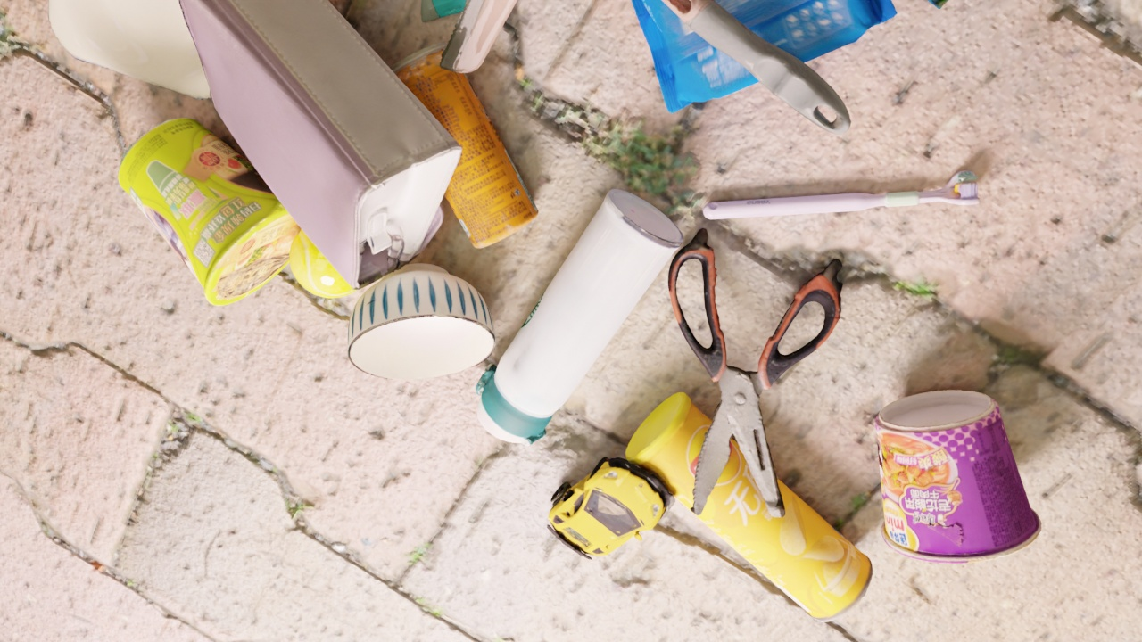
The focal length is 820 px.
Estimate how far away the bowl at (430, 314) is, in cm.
66.1
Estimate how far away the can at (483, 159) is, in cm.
61.7
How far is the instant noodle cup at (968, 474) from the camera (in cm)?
60.8
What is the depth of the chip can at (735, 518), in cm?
67.0
